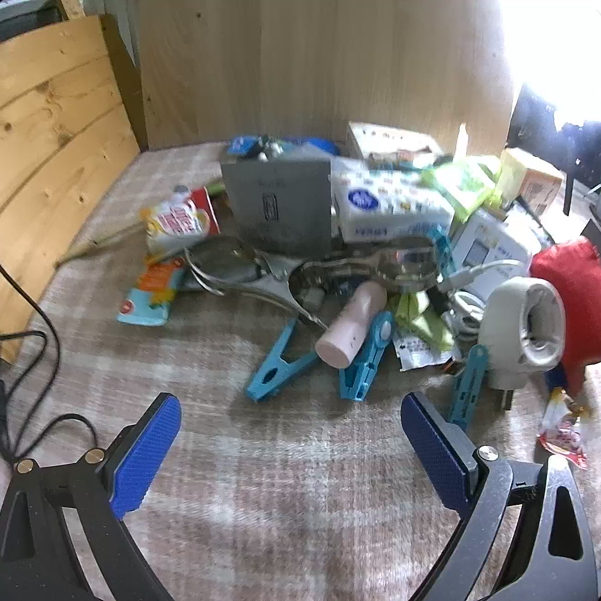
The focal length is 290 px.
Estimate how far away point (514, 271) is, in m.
0.166
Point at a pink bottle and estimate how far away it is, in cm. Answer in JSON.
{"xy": [350, 324], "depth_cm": 14.6}
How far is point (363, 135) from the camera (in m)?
0.281
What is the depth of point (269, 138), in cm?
23.5
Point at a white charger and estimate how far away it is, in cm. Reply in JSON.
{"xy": [522, 324], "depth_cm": 11.6}
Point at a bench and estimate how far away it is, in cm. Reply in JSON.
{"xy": [277, 499], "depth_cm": 12.4}
